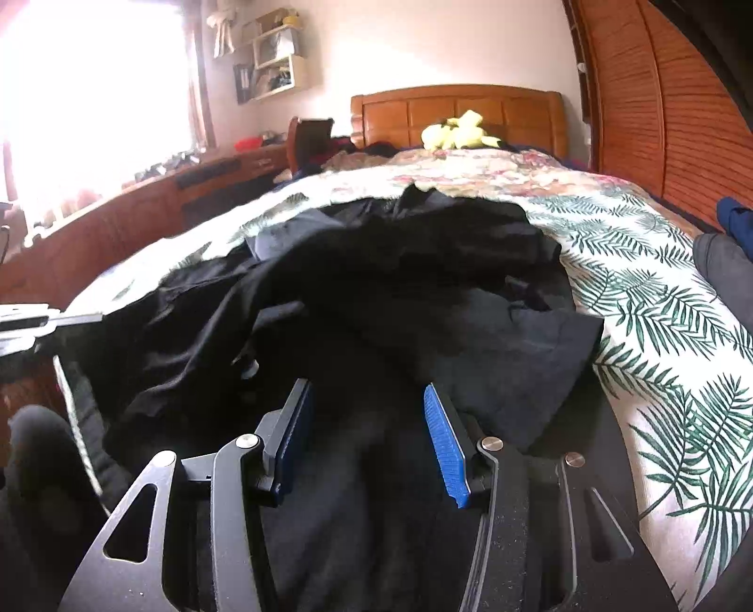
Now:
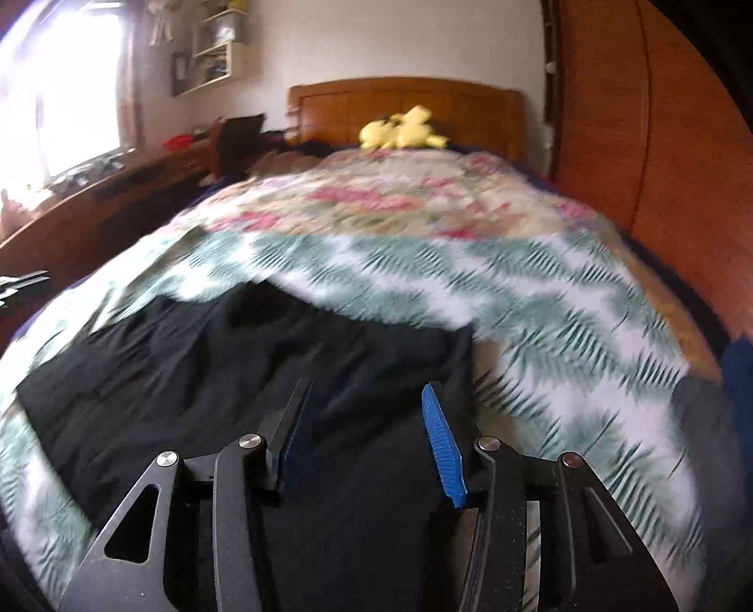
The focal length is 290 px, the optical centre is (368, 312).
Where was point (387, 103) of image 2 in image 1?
[442, 109]
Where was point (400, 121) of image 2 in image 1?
[456, 124]
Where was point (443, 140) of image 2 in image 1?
[495, 140]
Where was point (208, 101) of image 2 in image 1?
[274, 109]
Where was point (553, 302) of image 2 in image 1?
[597, 222]
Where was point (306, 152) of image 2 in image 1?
[374, 153]
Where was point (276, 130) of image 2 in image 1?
[342, 135]
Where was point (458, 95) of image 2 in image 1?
[505, 99]
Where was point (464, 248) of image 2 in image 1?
[525, 200]
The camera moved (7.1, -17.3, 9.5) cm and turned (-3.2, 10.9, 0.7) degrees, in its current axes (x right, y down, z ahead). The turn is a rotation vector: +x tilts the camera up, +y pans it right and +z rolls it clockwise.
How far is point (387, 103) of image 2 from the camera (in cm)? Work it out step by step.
In image 1: (442, 109)
Lens distortion: too large to triangulate
Depth ≈ 137.8 cm
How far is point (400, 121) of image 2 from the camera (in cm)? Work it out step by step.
In image 1: (456, 124)
Lens distortion: too large to triangulate
Depth ≈ 134.7 cm
